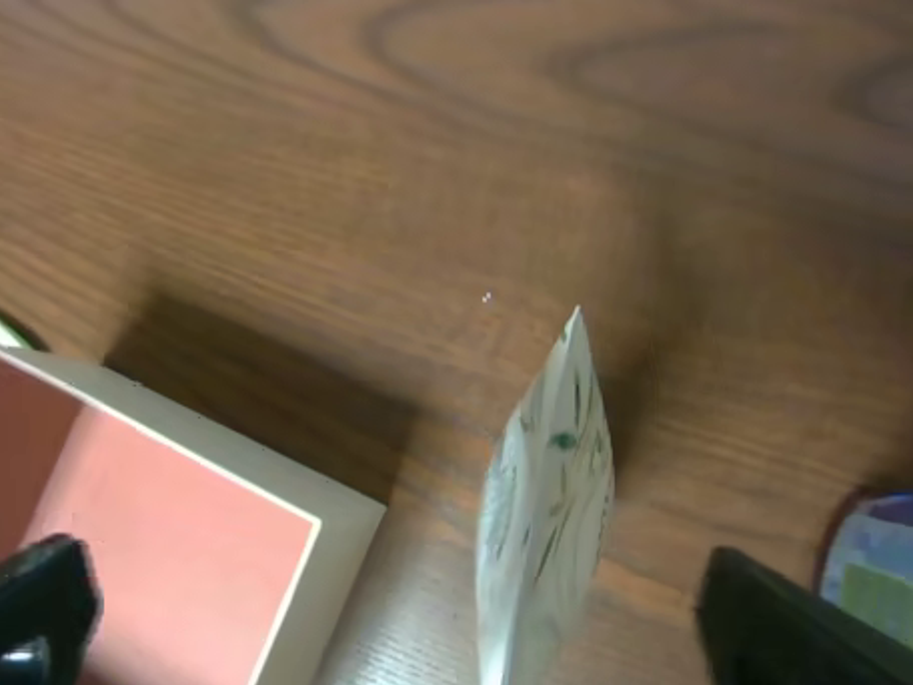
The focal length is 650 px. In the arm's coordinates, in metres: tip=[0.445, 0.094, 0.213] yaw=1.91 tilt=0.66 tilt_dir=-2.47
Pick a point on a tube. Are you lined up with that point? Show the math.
Tube: pixel (547, 521)
Going straight down, the gripper lands at: (507, 519)
Offset right in the picture ~ 0.024 m
Offset up in the picture ~ 0.010 m
Picture right, in the arm's axes = (cos(yaw), sin(yaw)) = (cos(1.91), sin(1.91)) = (-0.333, 0.943)
Picture up, in the arm's axes = (-sin(yaw), cos(yaw)) = (-0.943, -0.333)
Move = offset right * picture right + offset up * picture up = 0.024 * (-0.333, 0.943) + 0.010 * (-0.943, -0.333) = (-0.017, 0.019) m
Target = tip + move = (0.445, 0.094) + (-0.017, 0.019) = (0.428, 0.113) m
Length of the move = sqrt((-0.017)**2 + 0.019**2) = 0.025 m
Lined up (within 0.02 m)? 0.025 >= 0.02, so no
